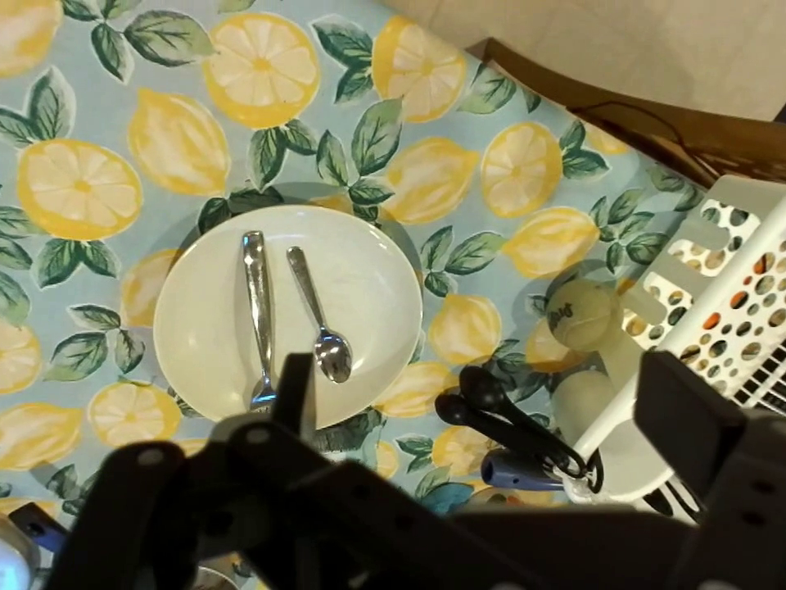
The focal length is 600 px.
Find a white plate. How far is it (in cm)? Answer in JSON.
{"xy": [364, 277], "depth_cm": 49.9}
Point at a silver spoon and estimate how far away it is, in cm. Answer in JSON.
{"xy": [332, 351], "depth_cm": 51.7}
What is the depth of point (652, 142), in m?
0.694
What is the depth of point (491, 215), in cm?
51.3
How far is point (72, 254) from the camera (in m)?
0.441
